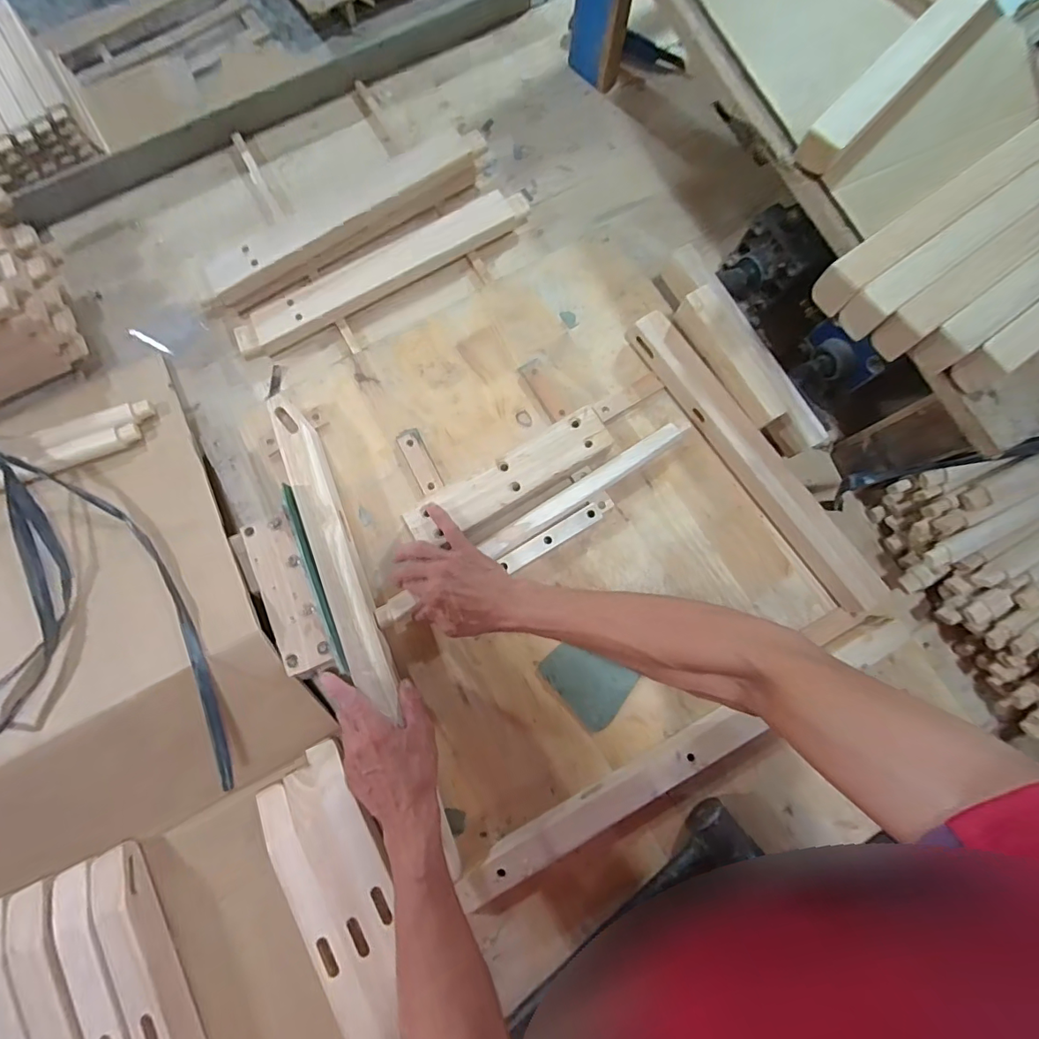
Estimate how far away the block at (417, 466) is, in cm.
61.6
